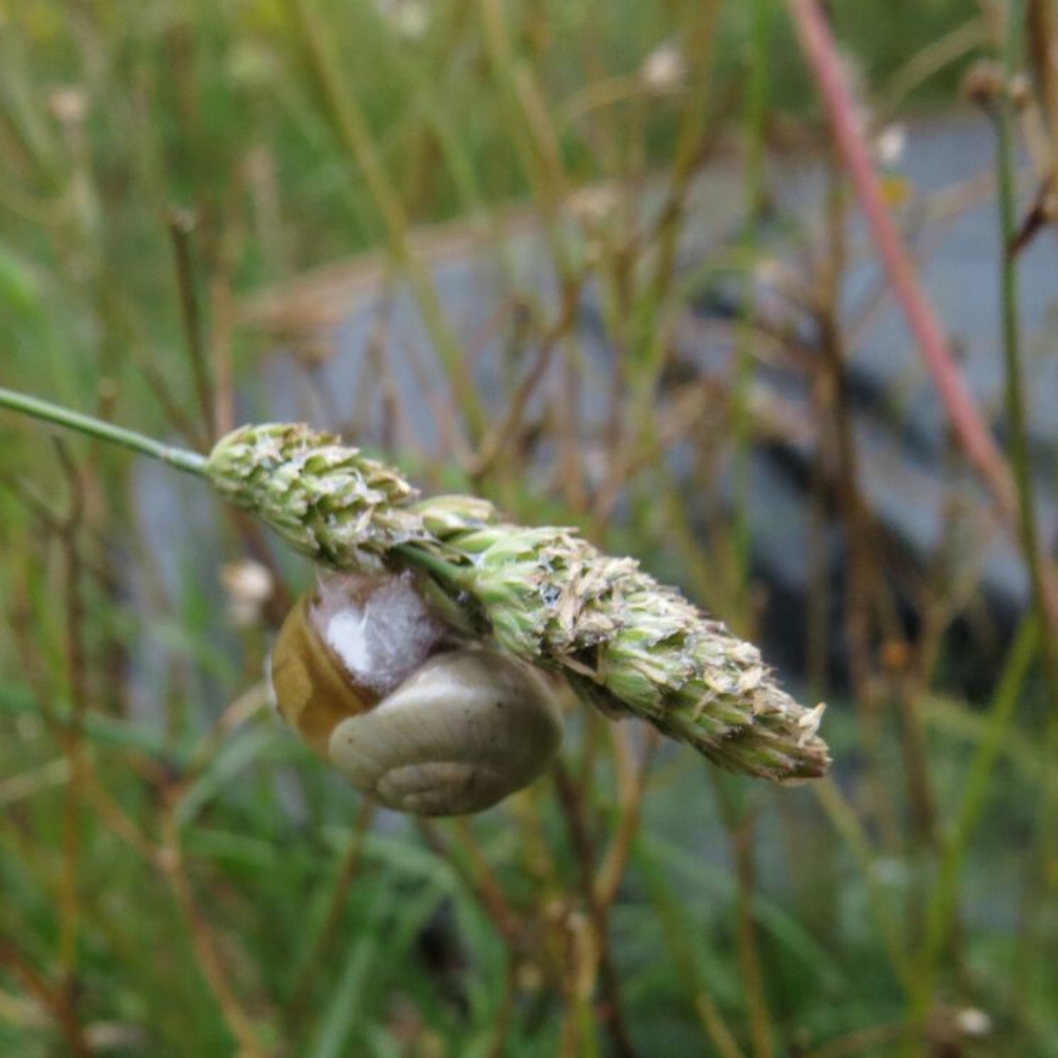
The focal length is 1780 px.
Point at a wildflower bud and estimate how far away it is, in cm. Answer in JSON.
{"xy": [528, 596], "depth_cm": 7.1}
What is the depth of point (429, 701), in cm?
8.2
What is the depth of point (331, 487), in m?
0.07
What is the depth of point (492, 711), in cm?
8.1
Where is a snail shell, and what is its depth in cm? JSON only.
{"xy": [409, 701], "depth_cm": 8.3}
